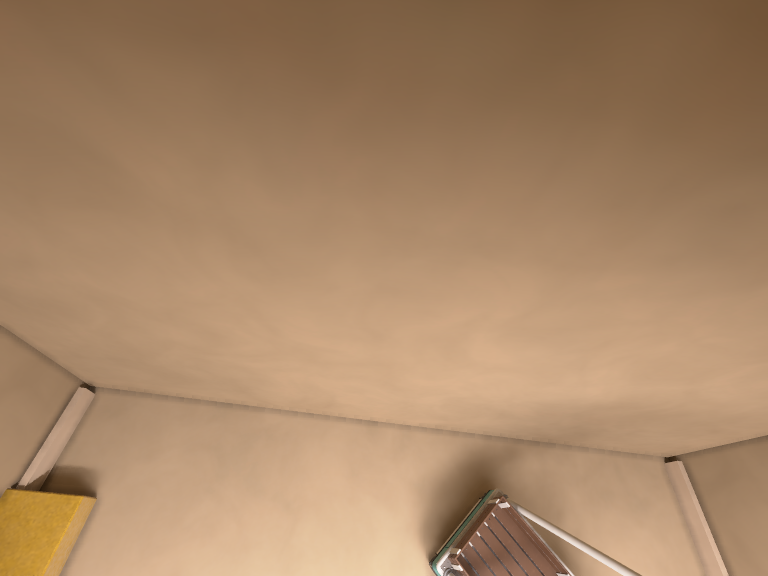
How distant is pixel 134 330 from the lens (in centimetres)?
153.9

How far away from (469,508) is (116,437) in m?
2.261

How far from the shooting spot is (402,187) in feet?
2.687

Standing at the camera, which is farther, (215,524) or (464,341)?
(215,524)

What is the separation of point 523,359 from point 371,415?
121.2 cm

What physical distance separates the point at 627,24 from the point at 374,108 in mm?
433

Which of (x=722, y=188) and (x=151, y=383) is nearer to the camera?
(x=722, y=188)

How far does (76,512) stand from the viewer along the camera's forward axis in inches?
69.23

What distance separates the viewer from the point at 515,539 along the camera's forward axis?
1.917 metres

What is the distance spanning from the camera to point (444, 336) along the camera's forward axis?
1380 millimetres

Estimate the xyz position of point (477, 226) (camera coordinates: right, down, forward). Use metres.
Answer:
(0.248, -0.163, 0.900)

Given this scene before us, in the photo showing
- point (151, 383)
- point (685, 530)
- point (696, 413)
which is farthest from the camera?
point (685, 530)

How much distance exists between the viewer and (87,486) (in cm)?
193.5

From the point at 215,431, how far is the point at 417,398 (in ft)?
4.396

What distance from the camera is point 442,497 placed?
2206 mm

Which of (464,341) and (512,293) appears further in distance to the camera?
(464,341)

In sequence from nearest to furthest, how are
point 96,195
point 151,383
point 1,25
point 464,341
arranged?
1. point 1,25
2. point 96,195
3. point 464,341
4. point 151,383

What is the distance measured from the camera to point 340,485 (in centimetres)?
214.8

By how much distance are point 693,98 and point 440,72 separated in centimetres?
46.4

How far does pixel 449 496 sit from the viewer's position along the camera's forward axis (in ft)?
7.270

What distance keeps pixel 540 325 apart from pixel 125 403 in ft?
8.305

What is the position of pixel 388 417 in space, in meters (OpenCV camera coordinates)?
(0.031, 0.885, 2.323)

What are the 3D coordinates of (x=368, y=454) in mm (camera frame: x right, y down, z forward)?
(-104, 1117, 2281)
